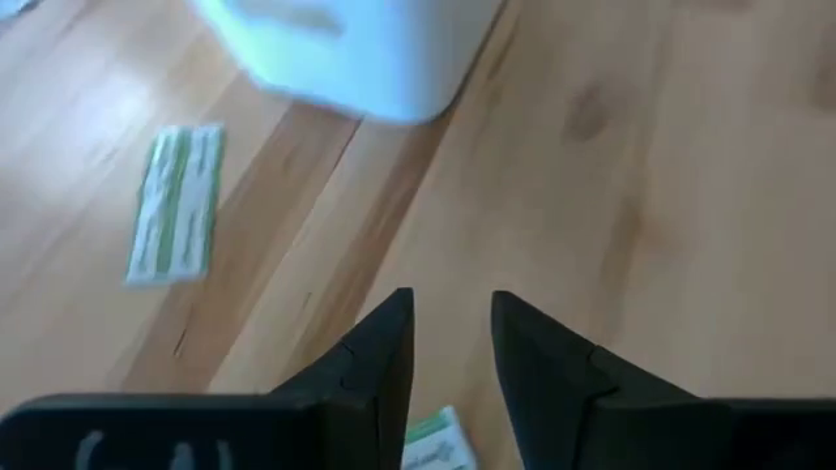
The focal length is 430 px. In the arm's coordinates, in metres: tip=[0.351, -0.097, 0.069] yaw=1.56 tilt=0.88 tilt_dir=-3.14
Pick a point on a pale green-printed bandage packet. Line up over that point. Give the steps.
Pale green-printed bandage packet: at (178, 191)
Where the gripper would land: (450, 374)
Error right in the image ≈ -0.136 m
Error up in the image ≈ 0.091 m
Image right, in the arm's axes = (cos(yaw), sin(yaw)) = (cos(1.56), sin(1.56)) = (0.011, 1.000)
Image up, in the arm's axes = (-sin(yaw), cos(yaw)) = (-1.000, 0.011)
Move = error right · image right + error up · image up = -0.136 · (0.011, 1.000) + 0.091 · (-1.000, 0.011) = (-0.092, -0.135) m
Goal = tip + move = (0.351, -0.097) + (-0.092, -0.135) = (0.259, -0.232) m
Length of the move = √((-0.092)² + (-0.135)²) = 0.163 m
Lined up before the move (within 0.02 m)? 0.163 ≥ 0.02, so no
